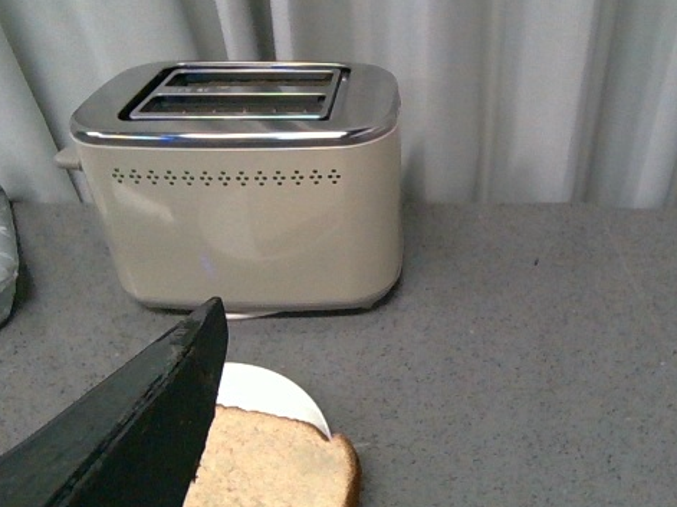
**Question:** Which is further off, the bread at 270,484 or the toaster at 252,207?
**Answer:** The toaster

